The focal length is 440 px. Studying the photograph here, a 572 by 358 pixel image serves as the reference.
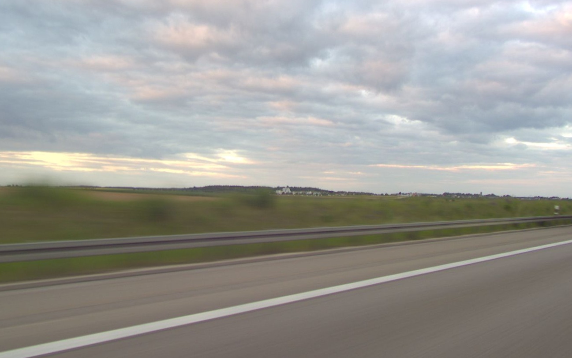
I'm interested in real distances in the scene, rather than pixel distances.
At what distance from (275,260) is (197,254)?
1994 millimetres

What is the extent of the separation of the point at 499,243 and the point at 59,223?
1506cm

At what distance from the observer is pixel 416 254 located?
13.1 metres

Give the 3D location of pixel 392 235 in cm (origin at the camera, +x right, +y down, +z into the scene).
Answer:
(380, 200, 1644)

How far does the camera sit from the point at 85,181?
11319 mm

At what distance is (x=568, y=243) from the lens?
1758 centimetres

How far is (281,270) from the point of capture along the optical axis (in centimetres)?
941

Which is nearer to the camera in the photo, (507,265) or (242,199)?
(507,265)

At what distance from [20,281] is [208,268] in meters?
3.82

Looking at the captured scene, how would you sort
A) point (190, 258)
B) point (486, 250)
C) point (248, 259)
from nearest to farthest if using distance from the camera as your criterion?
point (190, 258)
point (248, 259)
point (486, 250)

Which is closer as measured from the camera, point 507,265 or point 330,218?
point 507,265

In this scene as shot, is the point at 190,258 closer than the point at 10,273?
No

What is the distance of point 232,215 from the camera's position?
580 inches

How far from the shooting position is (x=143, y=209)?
12135 millimetres

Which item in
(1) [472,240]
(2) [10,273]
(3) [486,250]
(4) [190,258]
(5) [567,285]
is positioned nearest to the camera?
(2) [10,273]

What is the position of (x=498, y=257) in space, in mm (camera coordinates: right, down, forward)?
(5633, 2045, 12462)

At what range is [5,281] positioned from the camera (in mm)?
6897

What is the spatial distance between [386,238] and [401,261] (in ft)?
16.5

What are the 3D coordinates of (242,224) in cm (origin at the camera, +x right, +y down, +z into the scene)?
(-145, 145, 1450)

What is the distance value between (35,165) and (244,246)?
572cm

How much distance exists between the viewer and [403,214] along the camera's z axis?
22.3 meters

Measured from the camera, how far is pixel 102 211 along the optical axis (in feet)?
37.3

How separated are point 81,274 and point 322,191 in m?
14.0
